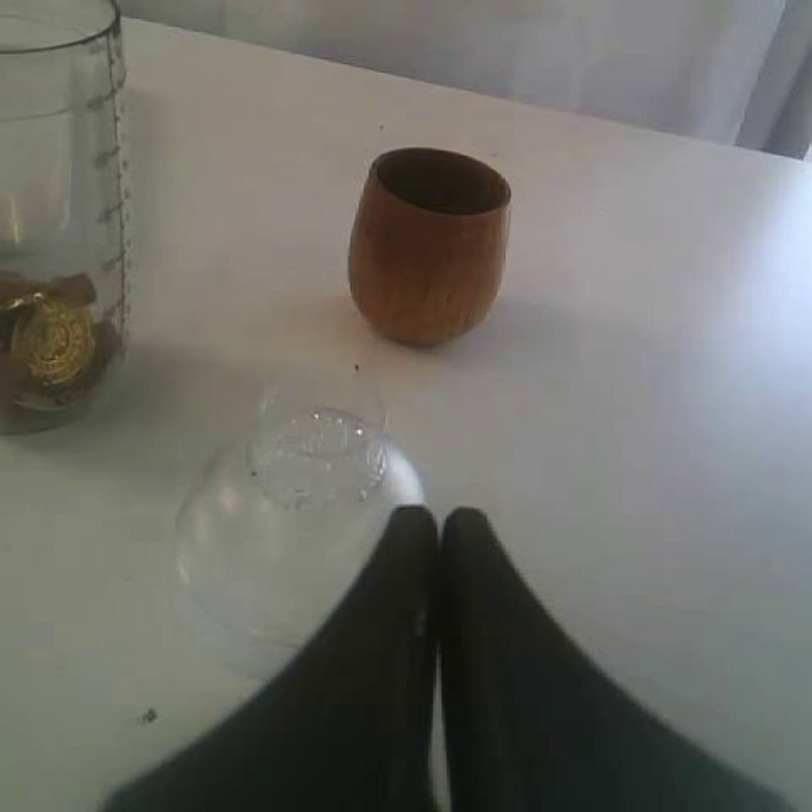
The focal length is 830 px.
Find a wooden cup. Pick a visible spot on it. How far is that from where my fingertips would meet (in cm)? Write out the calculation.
Where the fingertips would meet: at (442, 603), depth: about 12.0 cm
Wooden cup: at (430, 227), depth: about 36.5 cm
Ahead = object depth - fingertip depth = 36.5 - 12.0 = 24.5 cm
Right of the fingertips: about -0.2 cm
Down from the fingertips: about -9.6 cm
Total distance = sqrt(ahead^2 + right^2 + down^2) = sqrt(24.5^2 + (-0.2)^2 + (-9.6)^2) = 26.3 cm
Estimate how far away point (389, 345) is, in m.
0.418
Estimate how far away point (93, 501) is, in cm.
31.2
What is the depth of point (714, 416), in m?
0.415
